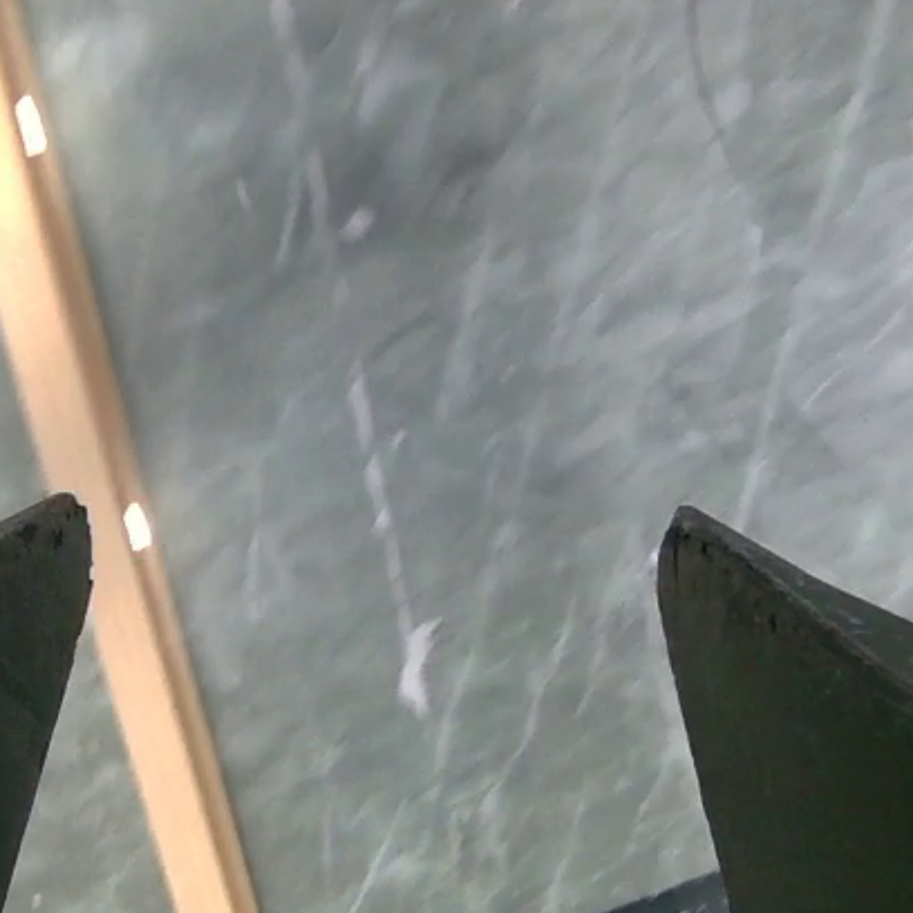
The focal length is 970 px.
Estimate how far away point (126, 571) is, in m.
0.25
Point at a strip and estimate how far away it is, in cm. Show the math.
Pixel: (3, 227)
Opposite edges: (26, 410), (117, 386)
Apparent size = sqrt((117 - 26)^2 + (410 - 386)^2) = 94 px
True size ≈ 2.3 cm
Distance = focal length * true size / apparent size = 970 * 2.3 / 94 = 23.7 cm
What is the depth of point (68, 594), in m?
0.14
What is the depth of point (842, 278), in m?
0.30
